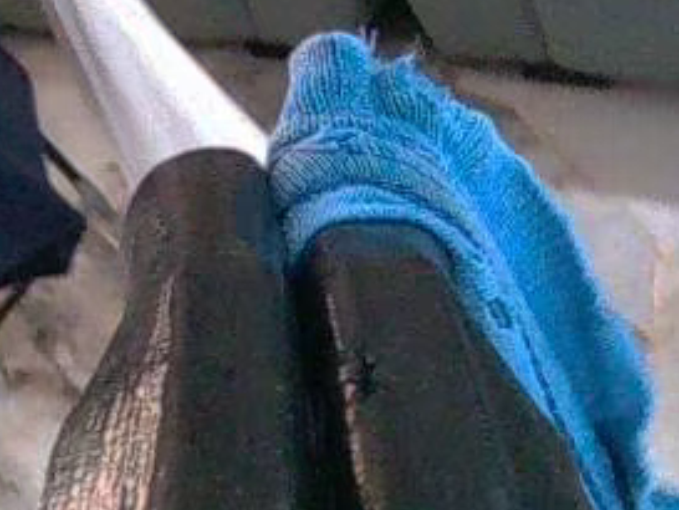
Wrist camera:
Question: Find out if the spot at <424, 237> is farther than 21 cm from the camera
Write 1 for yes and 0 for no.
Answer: 0

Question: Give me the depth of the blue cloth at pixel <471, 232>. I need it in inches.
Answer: Maybe 3.7 in.

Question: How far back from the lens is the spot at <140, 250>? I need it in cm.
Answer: Roughly 8.6 cm from the viewpoint.

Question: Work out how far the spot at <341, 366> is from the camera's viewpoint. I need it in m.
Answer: It's 0.069 m away.

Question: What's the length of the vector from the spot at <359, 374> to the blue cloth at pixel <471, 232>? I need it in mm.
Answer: Straight line: 30 mm.

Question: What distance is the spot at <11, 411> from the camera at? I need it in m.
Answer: The spot at <11, 411> sits about 1.152 m away.

